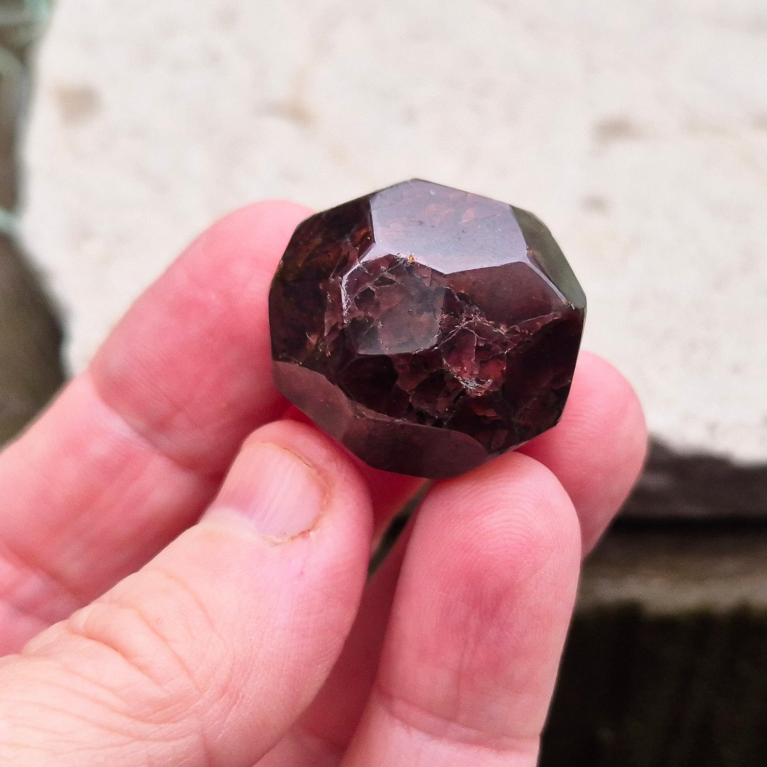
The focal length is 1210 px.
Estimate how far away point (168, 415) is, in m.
0.134
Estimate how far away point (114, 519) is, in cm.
13.5
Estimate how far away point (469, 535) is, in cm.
11.2
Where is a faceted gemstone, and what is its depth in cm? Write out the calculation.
Location: (426, 326)
Edges: (269, 301), (575, 352)
Size in pixels = √((575 − 269)² + (352 − 301)²) = 310 px
Actual size ≈ 2.8 cm
Distance = focal length × actual size / size in pixels = 1210 × 2.8 / 310 = 10.9 cm
